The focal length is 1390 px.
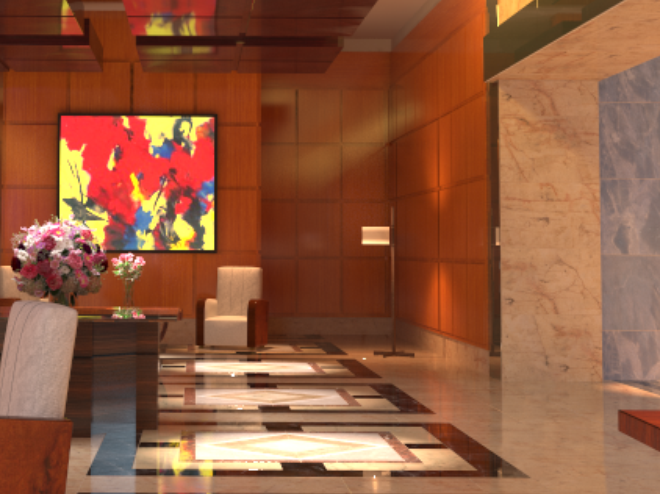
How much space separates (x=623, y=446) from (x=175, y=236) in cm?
934

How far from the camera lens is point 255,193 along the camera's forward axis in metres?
17.3

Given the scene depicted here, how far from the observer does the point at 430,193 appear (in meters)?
16.2

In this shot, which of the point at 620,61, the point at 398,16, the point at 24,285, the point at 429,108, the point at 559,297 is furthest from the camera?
the point at 398,16

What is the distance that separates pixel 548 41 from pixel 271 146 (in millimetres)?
9184

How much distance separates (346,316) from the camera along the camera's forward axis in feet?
64.4

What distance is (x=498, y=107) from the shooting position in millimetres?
12806

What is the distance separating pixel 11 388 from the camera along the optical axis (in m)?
4.98

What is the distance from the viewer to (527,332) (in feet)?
42.1

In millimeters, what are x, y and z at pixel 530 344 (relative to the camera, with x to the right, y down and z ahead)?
(1796, 870, 12815)

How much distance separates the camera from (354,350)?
16.4 meters

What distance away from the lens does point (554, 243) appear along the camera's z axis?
12.8 metres

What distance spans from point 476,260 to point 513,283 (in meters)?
1.00

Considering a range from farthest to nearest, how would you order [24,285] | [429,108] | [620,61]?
[429,108], [620,61], [24,285]

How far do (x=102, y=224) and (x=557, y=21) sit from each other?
322 inches

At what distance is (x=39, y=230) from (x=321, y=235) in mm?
10728

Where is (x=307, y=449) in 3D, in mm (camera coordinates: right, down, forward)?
(-140, 1182, 8242)

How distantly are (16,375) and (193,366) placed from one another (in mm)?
9013

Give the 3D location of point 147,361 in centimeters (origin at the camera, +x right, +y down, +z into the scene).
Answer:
(-118, 75, 900)

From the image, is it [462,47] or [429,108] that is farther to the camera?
[429,108]

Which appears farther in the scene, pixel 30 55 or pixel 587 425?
pixel 30 55

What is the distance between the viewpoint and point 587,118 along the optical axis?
1288 cm
